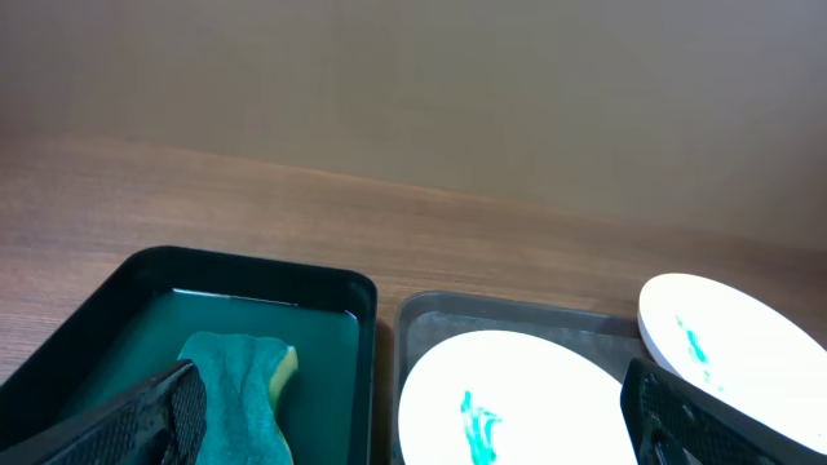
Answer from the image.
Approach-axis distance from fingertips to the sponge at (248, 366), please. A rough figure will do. 0.12 m
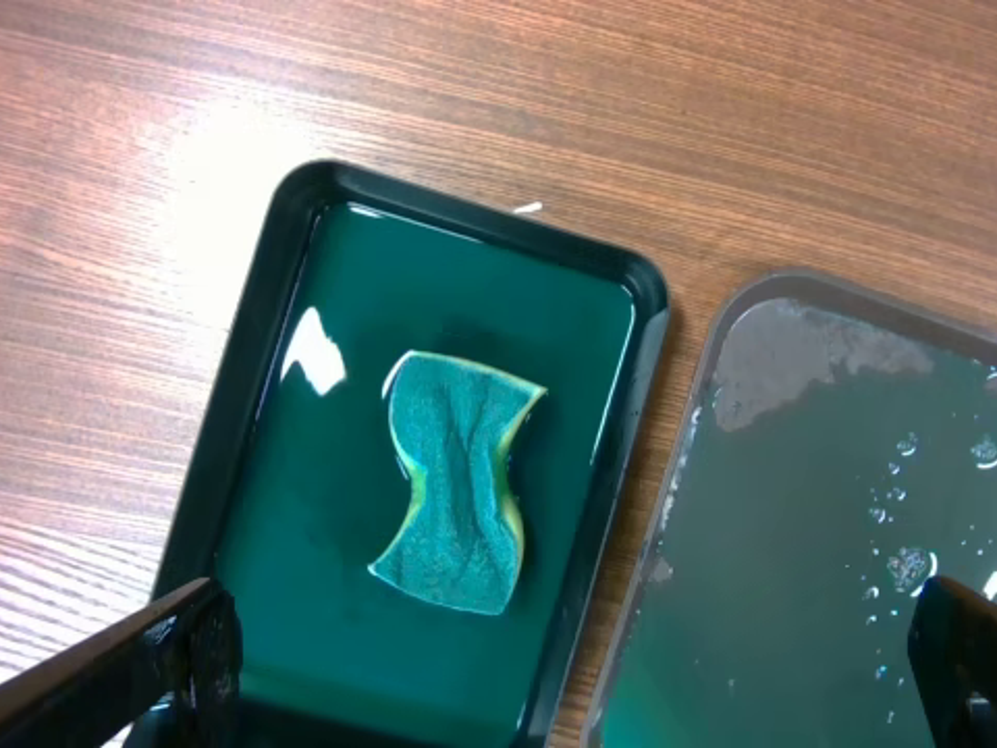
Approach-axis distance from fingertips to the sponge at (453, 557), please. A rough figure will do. 0.17 m
